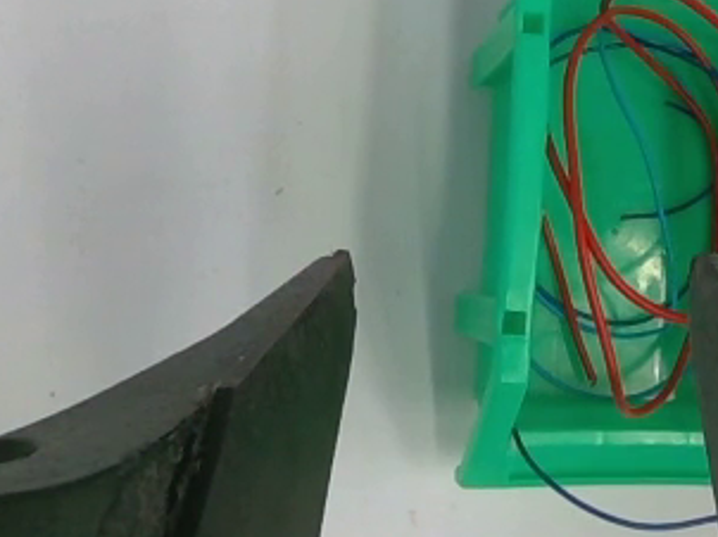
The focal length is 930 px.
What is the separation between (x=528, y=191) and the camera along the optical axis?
10.59 inches

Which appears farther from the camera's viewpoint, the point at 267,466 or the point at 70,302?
the point at 70,302

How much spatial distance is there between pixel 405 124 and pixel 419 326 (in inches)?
2.92

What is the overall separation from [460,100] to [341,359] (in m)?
0.217

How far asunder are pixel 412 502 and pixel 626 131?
159 millimetres

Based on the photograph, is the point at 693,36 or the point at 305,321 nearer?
the point at 305,321

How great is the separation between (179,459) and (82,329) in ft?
0.861

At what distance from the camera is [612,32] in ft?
1.111

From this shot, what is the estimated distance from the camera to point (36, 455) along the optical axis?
0.264ft

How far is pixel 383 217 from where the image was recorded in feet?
1.125

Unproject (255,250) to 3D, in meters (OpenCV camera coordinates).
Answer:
(-0.035, -0.007, 0.340)

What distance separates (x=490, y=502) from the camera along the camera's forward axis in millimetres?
345

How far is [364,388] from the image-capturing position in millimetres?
342

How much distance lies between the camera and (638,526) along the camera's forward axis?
1.145 ft

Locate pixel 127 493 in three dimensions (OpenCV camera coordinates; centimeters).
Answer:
(-1.6, 1.6, 7.3)

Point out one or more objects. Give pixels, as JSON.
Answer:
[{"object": "blue strand", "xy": [600, 514]}]

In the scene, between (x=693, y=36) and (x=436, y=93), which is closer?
(x=693, y=36)

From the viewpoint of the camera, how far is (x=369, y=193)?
1.124ft
